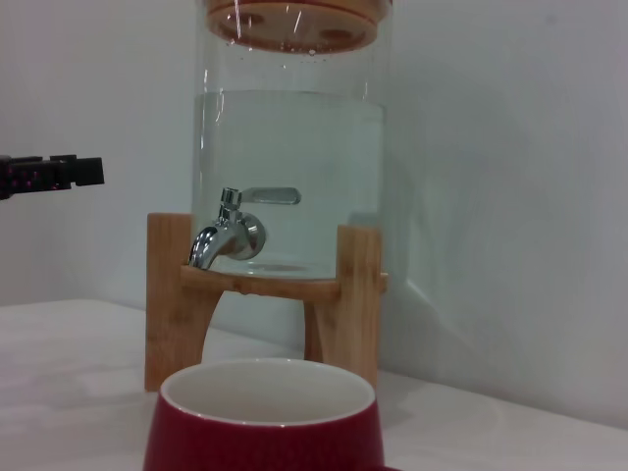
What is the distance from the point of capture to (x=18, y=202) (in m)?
1.004

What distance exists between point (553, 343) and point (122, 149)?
1.994 ft

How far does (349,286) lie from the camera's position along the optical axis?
0.410 meters

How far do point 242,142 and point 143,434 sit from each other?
20.9 cm

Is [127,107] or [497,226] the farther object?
[127,107]

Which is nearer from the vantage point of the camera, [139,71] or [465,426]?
[465,426]

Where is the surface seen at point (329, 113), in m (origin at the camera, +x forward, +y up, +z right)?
(0.422, 0.089, 0.006)

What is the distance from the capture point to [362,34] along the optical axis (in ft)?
1.436

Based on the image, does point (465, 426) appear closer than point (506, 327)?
Yes

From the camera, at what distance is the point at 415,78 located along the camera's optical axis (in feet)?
1.781

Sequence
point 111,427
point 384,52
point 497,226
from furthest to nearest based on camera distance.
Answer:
point 497,226 > point 384,52 > point 111,427

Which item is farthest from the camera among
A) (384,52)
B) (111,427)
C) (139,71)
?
(139,71)

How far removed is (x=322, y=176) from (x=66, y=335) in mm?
402

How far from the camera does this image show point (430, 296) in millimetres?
551

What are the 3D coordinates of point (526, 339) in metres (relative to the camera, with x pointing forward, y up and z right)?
(0.498, -0.084, 0.171)

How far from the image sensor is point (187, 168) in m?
0.740

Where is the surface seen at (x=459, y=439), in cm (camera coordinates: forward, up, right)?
(42.1, -14.1, 9.8)

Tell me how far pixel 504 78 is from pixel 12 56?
0.840 meters

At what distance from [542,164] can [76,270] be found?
27.73 inches

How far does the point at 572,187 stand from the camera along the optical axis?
0.467 meters

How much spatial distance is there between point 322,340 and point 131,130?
49.7 centimetres

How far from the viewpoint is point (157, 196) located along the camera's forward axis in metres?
0.781

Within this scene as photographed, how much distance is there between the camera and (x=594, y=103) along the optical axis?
0.453m
